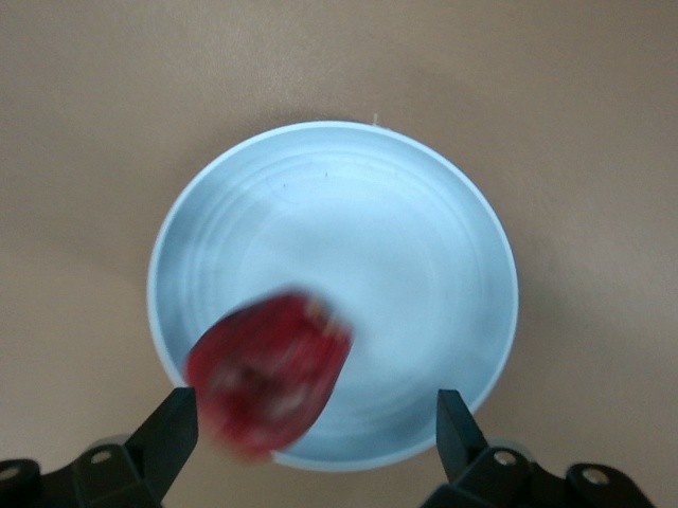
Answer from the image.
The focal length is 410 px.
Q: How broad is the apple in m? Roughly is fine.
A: about 0.08 m
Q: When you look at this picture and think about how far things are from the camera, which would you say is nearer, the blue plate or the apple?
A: the apple
